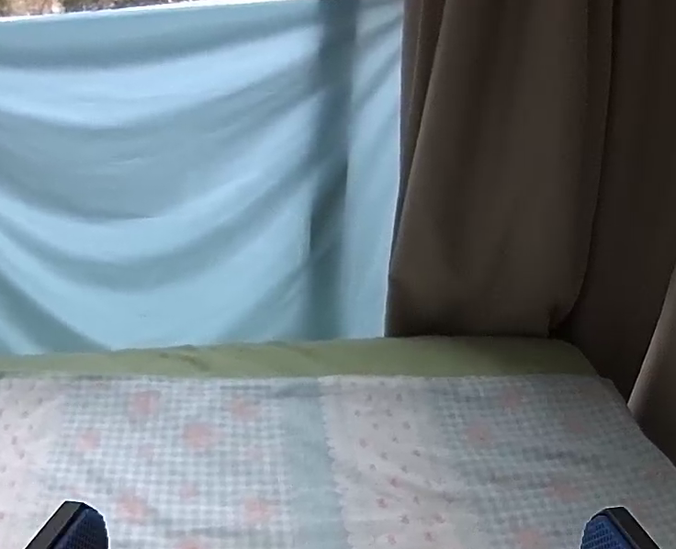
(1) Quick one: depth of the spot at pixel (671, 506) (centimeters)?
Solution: Maybe 68.5 centimeters.
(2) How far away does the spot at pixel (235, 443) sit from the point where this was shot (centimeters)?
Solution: It's about 79.7 centimeters away.
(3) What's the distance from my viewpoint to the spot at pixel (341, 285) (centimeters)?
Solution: 126.3 centimeters or so.
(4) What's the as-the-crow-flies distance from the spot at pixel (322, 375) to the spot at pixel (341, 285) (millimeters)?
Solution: Around 343 millimeters.
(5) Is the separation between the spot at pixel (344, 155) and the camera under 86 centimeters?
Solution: no
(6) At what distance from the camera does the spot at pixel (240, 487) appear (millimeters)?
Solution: Roughly 725 millimeters.
